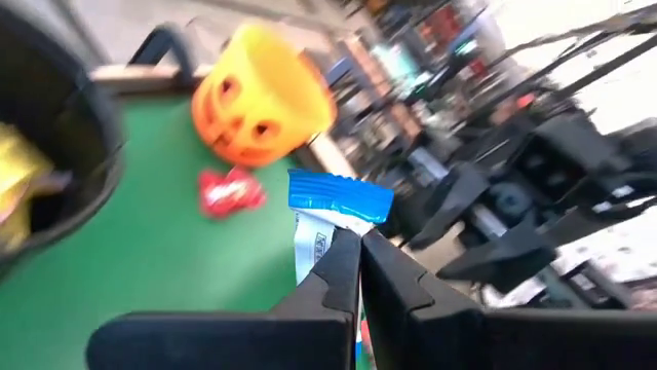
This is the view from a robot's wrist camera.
The depth of point (588, 173) is 0.214 m.
Comparing how far point (613, 168) and point (331, 259) are from the camera, the farther is point (613, 168).
Straight-line distance, point (613, 168) to point (93, 140): 0.346 m.
From the viewpoint, point (286, 143) is farther than point (93, 140) by approximately 0.221 m.
